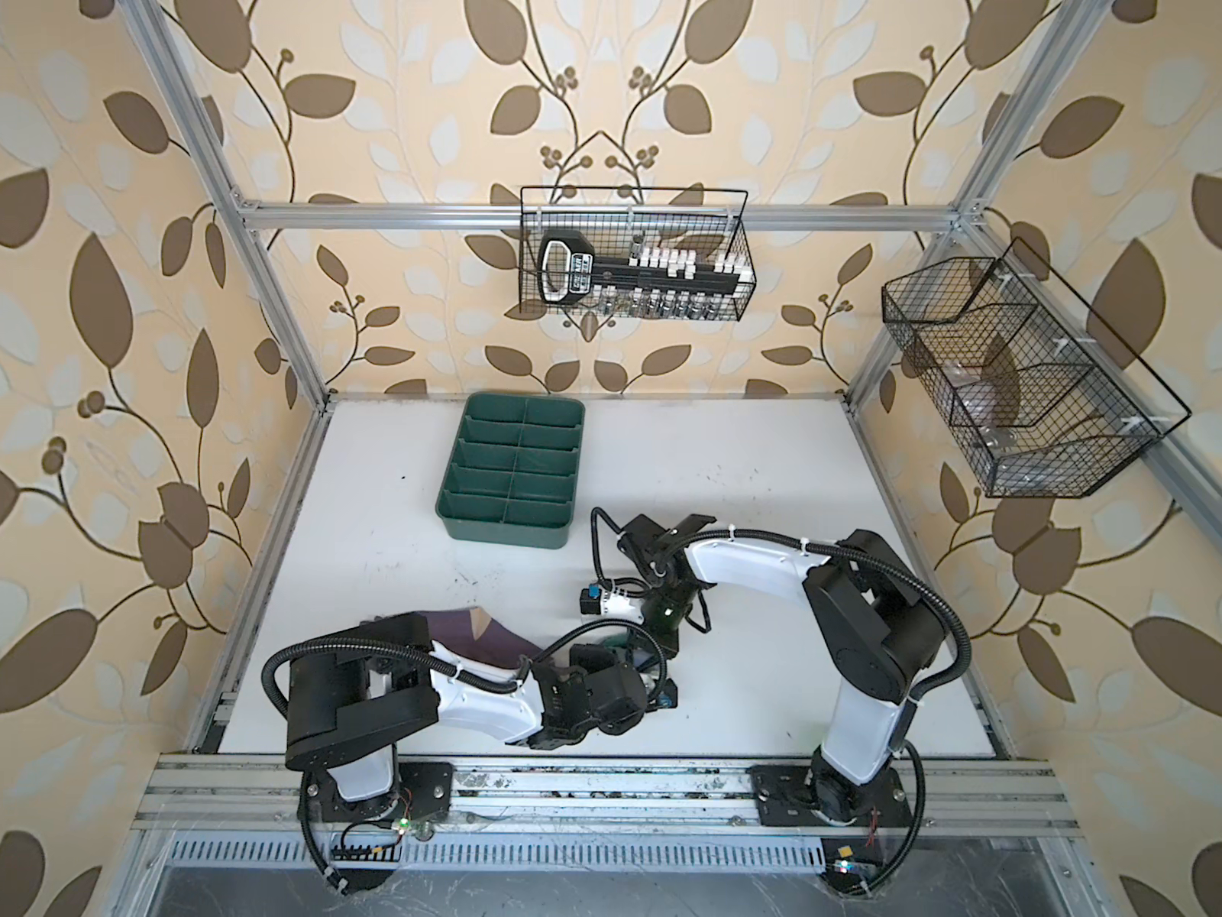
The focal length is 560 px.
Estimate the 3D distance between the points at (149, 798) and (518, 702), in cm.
57.9
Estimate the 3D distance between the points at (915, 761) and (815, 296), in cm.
78.1
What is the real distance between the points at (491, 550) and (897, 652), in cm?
64.5
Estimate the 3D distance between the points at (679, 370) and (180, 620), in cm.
99.7
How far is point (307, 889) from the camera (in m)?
0.688
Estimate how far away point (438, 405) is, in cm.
121.4
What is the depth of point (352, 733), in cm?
44.5
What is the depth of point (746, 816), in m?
0.737
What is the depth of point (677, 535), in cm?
70.8
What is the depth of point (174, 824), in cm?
72.9
